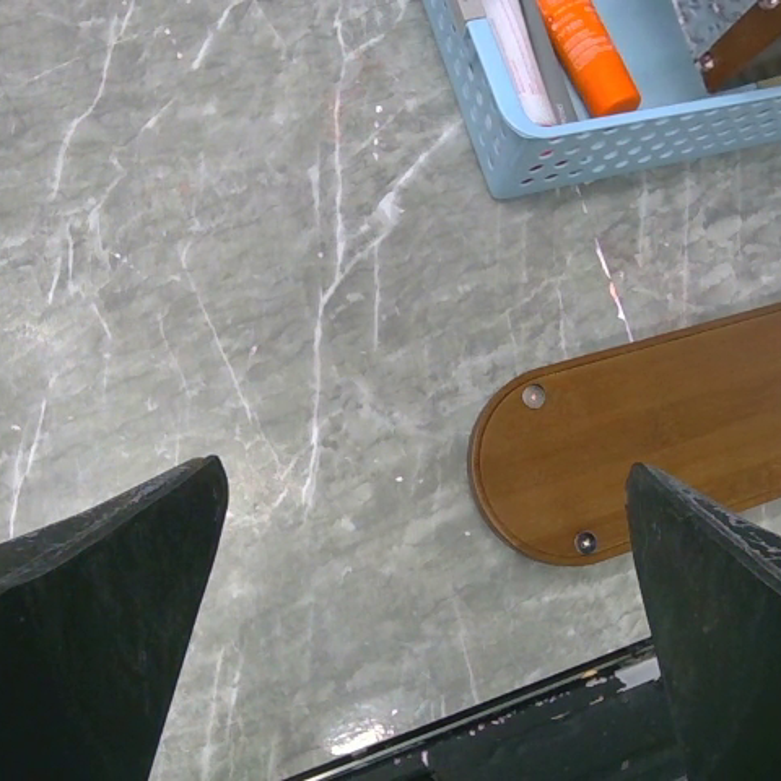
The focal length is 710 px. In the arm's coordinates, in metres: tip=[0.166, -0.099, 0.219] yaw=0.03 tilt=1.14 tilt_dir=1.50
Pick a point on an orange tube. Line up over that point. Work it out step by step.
Orange tube: at (584, 49)
Going straight down, the gripper lands at: (349, 527)
Offset right in the picture ≈ 0.119 m
Offset up in the picture ≈ 0.269 m
Picture right, in the arm's axes = (cos(yaw), sin(yaw)) = (cos(0.03), sin(0.03)) = (1.000, 0.030)
Picture up, in the arm's axes = (-sin(yaw), cos(yaw)) = (-0.030, 1.000)
Move = offset right · picture right + offset up · picture up = 0.119 · (1.000, 0.030) + 0.269 · (-0.030, 1.000) = (0.111, 0.273) m
Goal = tip + move = (0.166, -0.099) + (0.111, 0.273) = (0.277, 0.174) m
Distance to move = √(0.111² + 0.273²) = 0.295 m
Lined up already (within 0.02 m)? 0.295 ≥ 0.02, so no
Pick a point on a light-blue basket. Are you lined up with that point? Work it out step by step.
Light-blue basket: at (685, 126)
Going straight down, the gripper lands at: (349, 527)
Offset right in the picture ≈ 0.158 m
Offset up in the picture ≈ 0.202 m
Picture right, in the arm's axes = (cos(yaw), sin(yaw)) = (cos(0.03), sin(0.03)) = (1.000, 0.030)
Picture up, in the arm's axes = (-sin(yaw), cos(yaw)) = (-0.030, 1.000)
Move = offset right · picture right + offset up · picture up = 0.158 · (1.000, 0.030) + 0.202 · (-0.030, 1.000) = (0.152, 0.207) m
Goal = tip + move = (0.166, -0.099) + (0.152, 0.207) = (0.318, 0.108) m
Distance to move = √(0.152² + 0.207²) = 0.257 m
Lined up (within 0.02 m)? 0.257 ≥ 0.02, so no
